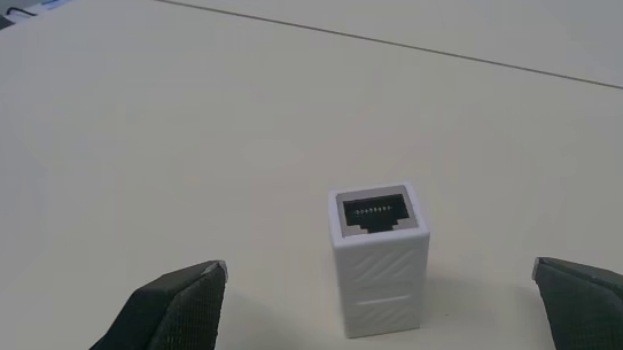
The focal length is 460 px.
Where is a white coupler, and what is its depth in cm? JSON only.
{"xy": [380, 285], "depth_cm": 10.2}
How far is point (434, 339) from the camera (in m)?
0.113
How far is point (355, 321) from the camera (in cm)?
11.0
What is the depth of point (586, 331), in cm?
7.8
